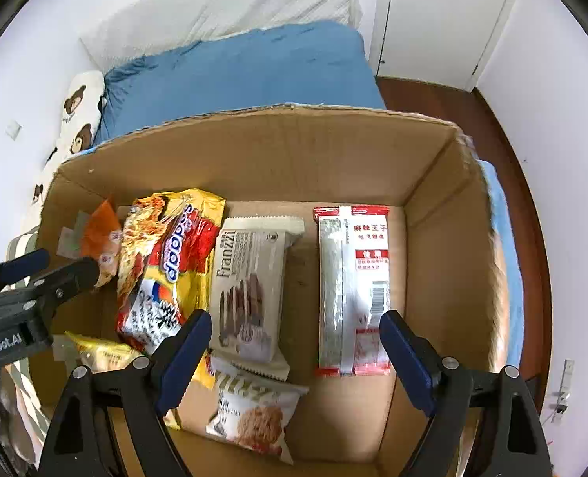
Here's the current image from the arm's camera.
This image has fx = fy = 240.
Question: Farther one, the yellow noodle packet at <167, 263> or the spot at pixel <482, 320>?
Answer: the yellow noodle packet at <167, 263>

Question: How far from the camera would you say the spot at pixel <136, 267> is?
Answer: around 0.171 m

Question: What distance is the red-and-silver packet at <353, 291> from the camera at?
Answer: around 0.175 m

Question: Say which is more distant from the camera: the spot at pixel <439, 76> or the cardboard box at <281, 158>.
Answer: the spot at pixel <439, 76>

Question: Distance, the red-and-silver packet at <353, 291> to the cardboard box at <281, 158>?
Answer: around 0.108 m

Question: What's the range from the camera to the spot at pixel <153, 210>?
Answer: around 0.194 m

